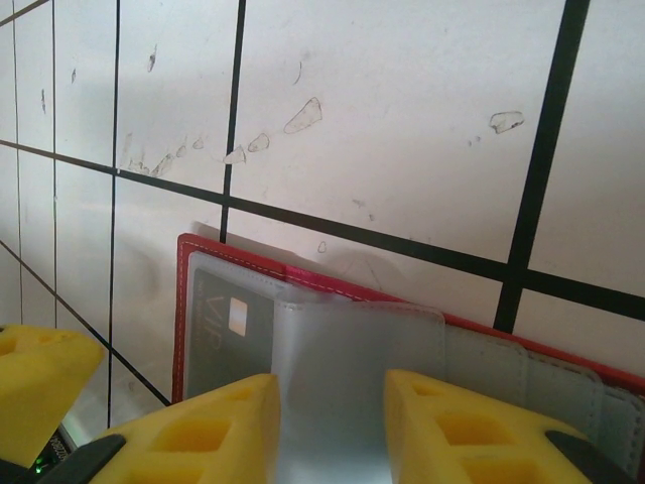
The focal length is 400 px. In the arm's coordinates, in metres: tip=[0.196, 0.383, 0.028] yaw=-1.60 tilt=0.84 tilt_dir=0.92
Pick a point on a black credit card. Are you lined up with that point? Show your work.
Black credit card: pixel (229, 332)
Spot straight below the gripper: (354, 382)
Gap right in the picture ≈ -0.053 m
Gap up in the picture ≈ 0.005 m
Picture right, in the arm's axes = (cos(yaw), sin(yaw)) = (cos(-1.60), sin(-1.60)) = (-0.029, -1.000)
Picture up, in the arm's axes = (-sin(yaw), cos(yaw)) = (1.000, -0.029)
Move = gap right · picture right + gap up · picture up = -0.053 · (-0.029, -1.000) + 0.005 · (1.000, -0.029) = (0.007, 0.053) m
Goal = tip + move = (0.196, 0.383) + (0.007, 0.053) = (0.203, 0.436) m
Length of the move = √(0.007² + 0.053²) = 0.053 m
Lined up (within 0.02 m)? 0.053 ≥ 0.02, so no
